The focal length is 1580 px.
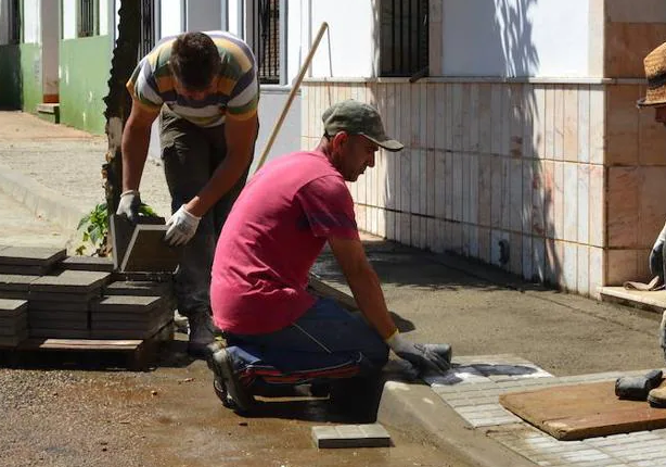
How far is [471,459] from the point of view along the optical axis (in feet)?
18.4

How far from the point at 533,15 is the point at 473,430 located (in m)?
3.93

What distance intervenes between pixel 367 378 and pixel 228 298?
65 centimetres

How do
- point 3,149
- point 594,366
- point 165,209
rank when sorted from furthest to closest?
1. point 3,149
2. point 165,209
3. point 594,366

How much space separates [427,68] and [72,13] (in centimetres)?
1202

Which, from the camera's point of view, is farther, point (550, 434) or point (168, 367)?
point (168, 367)

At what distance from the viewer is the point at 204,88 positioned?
7.31 m

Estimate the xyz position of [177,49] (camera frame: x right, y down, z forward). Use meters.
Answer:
(-0.71, -0.84, 7.22)

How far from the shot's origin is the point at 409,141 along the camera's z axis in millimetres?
10823

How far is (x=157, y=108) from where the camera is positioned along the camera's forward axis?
25.3 ft

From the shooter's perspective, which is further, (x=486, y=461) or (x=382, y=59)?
(x=382, y=59)

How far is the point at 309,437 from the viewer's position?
608 cm

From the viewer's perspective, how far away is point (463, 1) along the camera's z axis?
1007 centimetres

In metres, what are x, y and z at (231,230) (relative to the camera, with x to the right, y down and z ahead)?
(-0.41, -0.01, 6.40)

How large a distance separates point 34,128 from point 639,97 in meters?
14.3

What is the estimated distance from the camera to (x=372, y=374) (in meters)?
6.40

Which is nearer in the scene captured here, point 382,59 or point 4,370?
point 4,370

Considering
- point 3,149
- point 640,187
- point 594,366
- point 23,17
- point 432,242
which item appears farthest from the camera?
point 23,17

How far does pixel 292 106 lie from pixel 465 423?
7213mm

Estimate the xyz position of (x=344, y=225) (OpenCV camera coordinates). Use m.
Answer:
(0.04, -0.03, 6.13)

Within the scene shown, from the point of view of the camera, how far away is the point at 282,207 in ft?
20.4

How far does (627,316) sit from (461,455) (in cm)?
270

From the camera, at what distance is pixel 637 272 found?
861 cm
